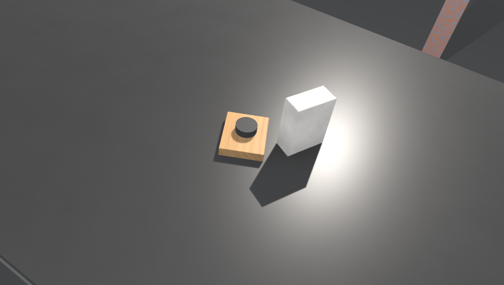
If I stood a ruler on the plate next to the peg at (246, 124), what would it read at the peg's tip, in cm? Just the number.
1

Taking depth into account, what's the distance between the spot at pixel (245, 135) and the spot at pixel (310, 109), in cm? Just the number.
10

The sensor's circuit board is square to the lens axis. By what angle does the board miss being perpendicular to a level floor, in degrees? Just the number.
47

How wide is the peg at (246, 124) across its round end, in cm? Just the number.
3

